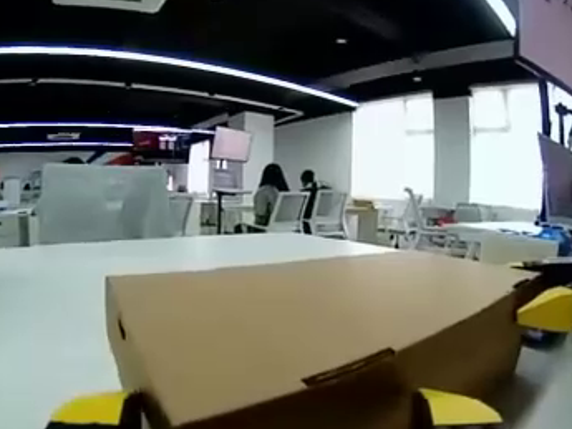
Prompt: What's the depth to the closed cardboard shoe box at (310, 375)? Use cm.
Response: It's about 9.7cm away.

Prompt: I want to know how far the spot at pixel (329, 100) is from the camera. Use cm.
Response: Close to 568.9cm.

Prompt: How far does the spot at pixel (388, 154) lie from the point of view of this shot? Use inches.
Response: Approximately 212.2in.

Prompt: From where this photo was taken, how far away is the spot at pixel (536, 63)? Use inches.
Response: The camera is 26.0in from the spot at pixel (536, 63).

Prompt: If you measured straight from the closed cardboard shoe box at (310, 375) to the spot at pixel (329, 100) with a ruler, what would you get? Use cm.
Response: 598.5cm

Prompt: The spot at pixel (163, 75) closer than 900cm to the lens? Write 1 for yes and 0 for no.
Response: 1

